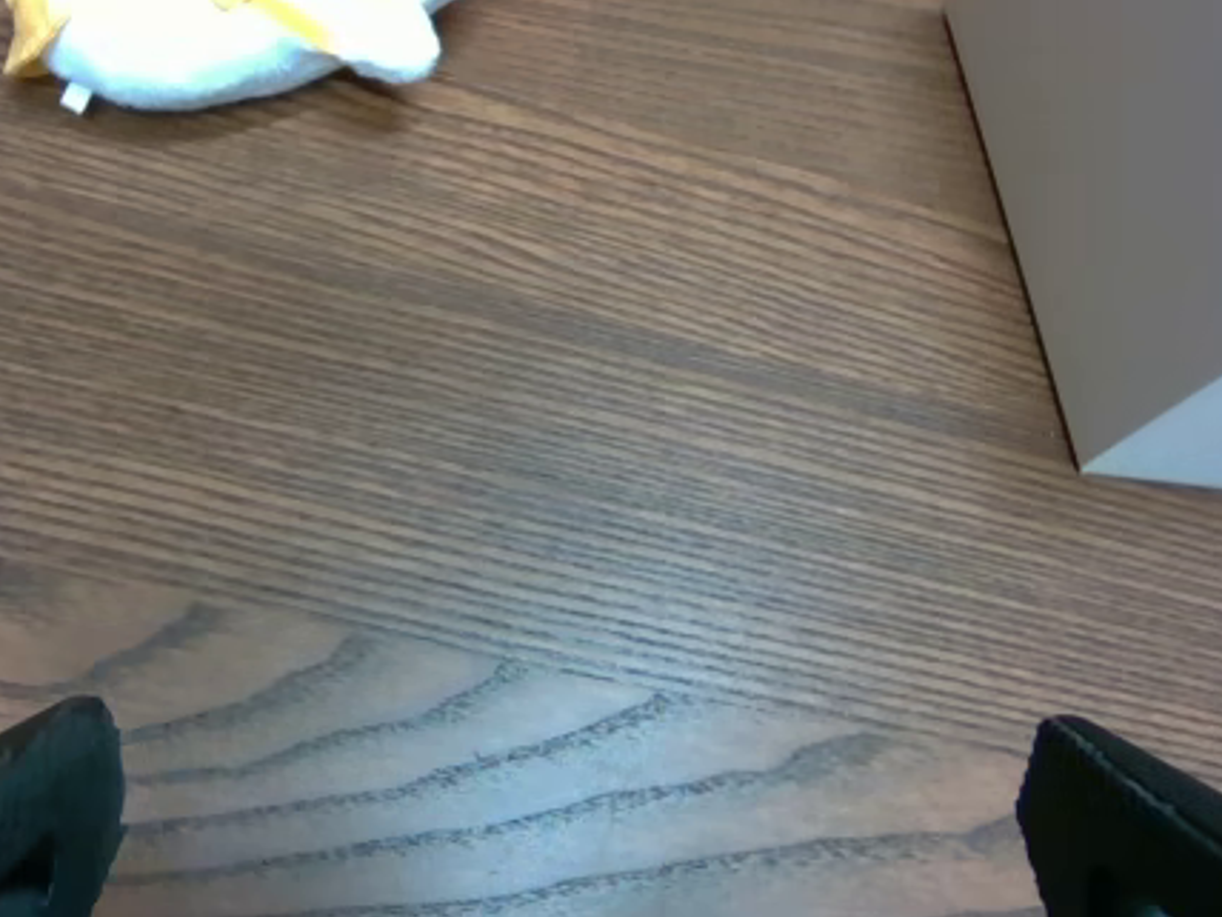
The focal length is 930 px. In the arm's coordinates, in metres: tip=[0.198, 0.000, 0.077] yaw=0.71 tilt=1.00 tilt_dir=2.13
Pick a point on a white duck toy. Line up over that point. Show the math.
White duck toy: at (189, 1)
Going straight down, the gripper lands at: (463, 834)
Gap right in the picture ≈ -0.079 m
Gap up in the picture ≈ 0.171 m
Picture right, in the arm's axes = (cos(yaw), sin(yaw)) = (cos(0.71), sin(0.71)) = (0.758, 0.652)
Picture up, in the arm's axes = (-sin(yaw), cos(yaw)) = (-0.652, 0.758)
Move = gap right * picture right + gap up * picture up = -0.079 * (0.758, 0.652) + 0.171 * (-0.652, 0.758) = (-0.171, 0.078) m
New position = tip + move = (0.198, 0.000) + (-0.171, 0.078) = (0.027, 0.078) m
Distance to move = sqrt((-0.171)^2 + 0.078^2) = 0.188 m
Lined up to begin with (within 0.02 m)? 0.188 >= 0.02, so no
